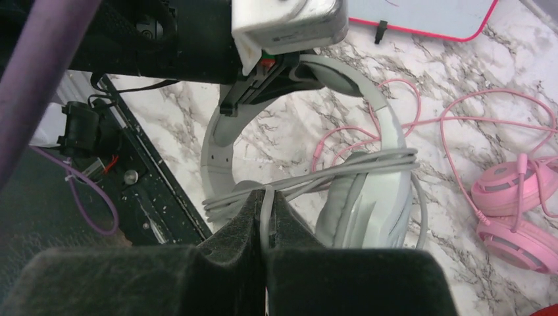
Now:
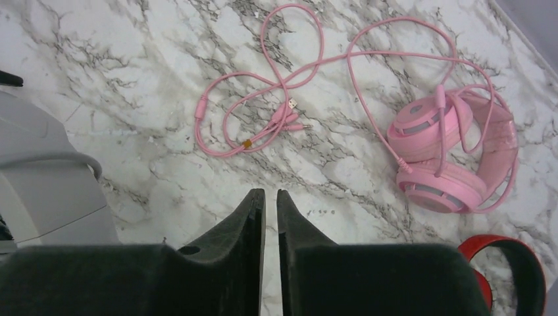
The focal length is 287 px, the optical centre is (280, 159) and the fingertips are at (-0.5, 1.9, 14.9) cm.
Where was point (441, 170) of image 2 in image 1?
[516, 226]
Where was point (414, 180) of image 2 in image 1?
[491, 232]
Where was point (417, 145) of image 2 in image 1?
[496, 201]
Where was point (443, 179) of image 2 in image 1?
[520, 236]
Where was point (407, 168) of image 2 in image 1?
[485, 220]
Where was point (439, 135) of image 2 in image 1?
[516, 196]
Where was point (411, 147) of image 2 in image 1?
[491, 202]
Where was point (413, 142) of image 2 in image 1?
[493, 199]
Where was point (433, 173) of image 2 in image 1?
[509, 228]
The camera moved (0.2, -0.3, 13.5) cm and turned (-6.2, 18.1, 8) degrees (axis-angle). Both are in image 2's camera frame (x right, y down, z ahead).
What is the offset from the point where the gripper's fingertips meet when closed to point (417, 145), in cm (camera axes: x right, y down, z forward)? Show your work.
In image 1: (496, 201)
Lens distortion: small
With the camera's turn undone = (496, 201) rotated by (6.2, -18.1, -8) degrees = (379, 146)
Parallax in x = 379 − 417 = -38 px
Pixels from centre = 379 − 280 = 99 px
Depth = (focal length × move right − pixels from centre × move ahead) / parallax = (287 × 0.2 − 99 × 13.5) / (-38) = (57.4 − 1336.5) / (-38) = -1279.1 / (-38) = 33.7 cm
Right of the camera = (x − centre x) × depth / focal length = (417 − 280) × 33.7 / 287 = 16.1 cm
Down from the camera = (y − centre y) × depth / focal length = (145 − 159) × 33.7 / 287 = -1.6 cm
From the fingertips = (right, down, depth) − fingertips = (16.1, -1.6, 33.7) − (-0.5, 1.9, 14.9) = (16.6, -3.5, 18.8) cm
Would the fingertips close on that exact spot? no
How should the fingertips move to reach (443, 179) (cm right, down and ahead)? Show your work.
In image 1: (520, 236)
Lens distortion: small
With the camera's turn undone = (520, 236) rotated by (6.2, -18.1, -8) degrees = (397, 171)
Parallax in x = 397 − 443 = -46 px
Pixels from centre = 397 − 280 = 117 px
Depth = (focal length × move right − pixels from centre × move ahead) / parallax = (287 × 0.2 − 117 × 13.5) / (-46) = (57.4 − 1579.5) / (-46) = -1522.1 / (-46) = 33.1 cm
Right of the camera ≈ 19.1 cm
Down from the camera ≈ 2.3 cm
From the fingertips = (right, down, depth) − fingertips = (19.1, 2.3, 33.1) − (-0.5, 1.9, 14.9) = (19.6, 0.4, 18.2) cm
Would the fingertips close on that exact spot? no
